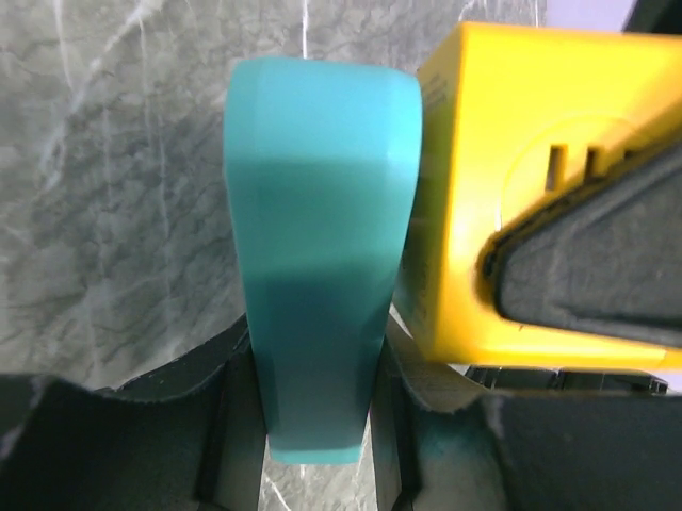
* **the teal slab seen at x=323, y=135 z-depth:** 6.3 cm
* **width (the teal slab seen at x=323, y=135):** 2.9 cm
